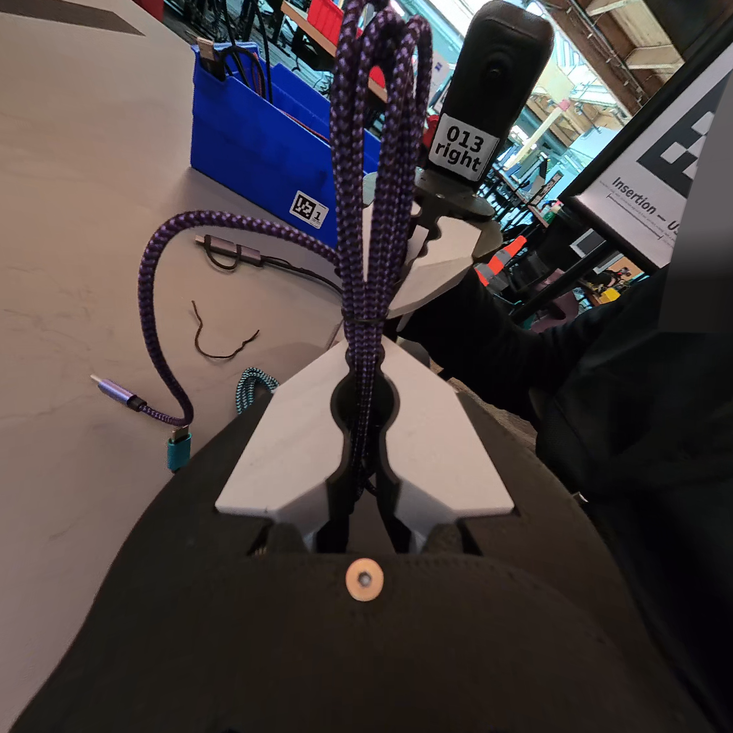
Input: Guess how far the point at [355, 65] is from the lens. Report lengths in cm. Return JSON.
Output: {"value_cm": 6.7}
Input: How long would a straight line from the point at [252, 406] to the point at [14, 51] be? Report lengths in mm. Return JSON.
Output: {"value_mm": 482}
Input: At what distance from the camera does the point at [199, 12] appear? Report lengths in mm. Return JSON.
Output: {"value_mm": 2743}
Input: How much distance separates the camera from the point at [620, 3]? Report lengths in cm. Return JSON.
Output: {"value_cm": 379.1}
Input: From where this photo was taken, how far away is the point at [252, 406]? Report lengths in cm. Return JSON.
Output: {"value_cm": 9.0}
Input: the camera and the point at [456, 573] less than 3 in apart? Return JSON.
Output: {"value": true}
